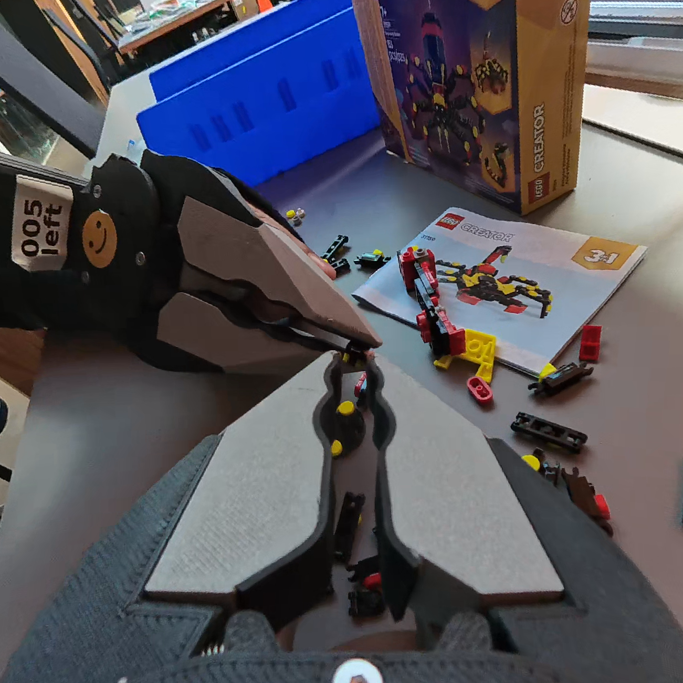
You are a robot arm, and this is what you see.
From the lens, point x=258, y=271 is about 16.9 cm away.
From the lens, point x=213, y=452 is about 8.9 cm away.
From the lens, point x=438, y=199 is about 34.5 cm away.
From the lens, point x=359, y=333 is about 15.5 cm away.
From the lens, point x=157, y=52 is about 294.8 cm away.
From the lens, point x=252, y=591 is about 6.0 cm away.
